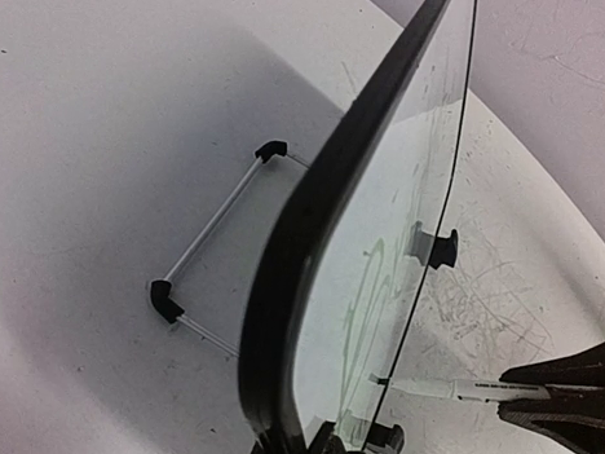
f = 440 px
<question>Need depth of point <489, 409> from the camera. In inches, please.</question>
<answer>11.8 inches</answer>
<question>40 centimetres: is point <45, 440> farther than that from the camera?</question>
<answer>no</answer>
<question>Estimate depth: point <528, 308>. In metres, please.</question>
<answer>0.377 metres</answer>
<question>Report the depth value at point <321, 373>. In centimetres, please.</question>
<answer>7.2 centimetres</answer>
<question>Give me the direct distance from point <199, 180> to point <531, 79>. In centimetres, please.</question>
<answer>46.8 centimetres</answer>
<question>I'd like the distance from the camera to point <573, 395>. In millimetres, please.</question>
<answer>161 millimetres</answer>
